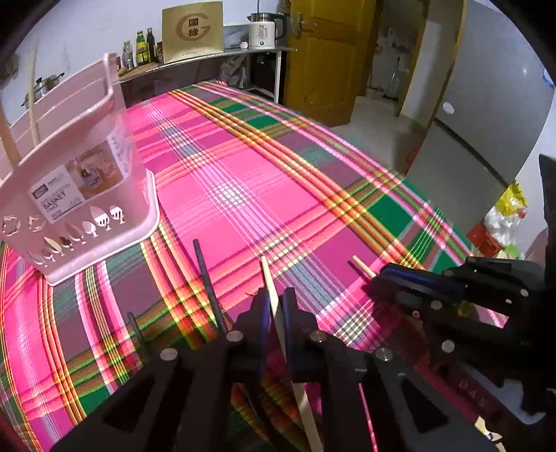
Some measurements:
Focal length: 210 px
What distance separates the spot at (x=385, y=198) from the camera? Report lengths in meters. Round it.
The spot at (x=385, y=198) is at a depth of 0.19 m.
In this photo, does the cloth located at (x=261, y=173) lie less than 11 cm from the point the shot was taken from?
No
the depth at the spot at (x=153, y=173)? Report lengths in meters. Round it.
The depth of the spot at (x=153, y=173) is 0.19 m.
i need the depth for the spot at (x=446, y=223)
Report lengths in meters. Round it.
Looking through the camera, the spot at (x=446, y=223) is about 0.18 m away.
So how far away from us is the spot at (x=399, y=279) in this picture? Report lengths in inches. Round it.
From where the picture was taken, the spot at (x=399, y=279) is about 4 in away.
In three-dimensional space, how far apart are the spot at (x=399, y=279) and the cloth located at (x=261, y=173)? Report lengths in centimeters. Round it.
The distance of the spot at (x=399, y=279) from the cloth located at (x=261, y=173) is about 15 cm.
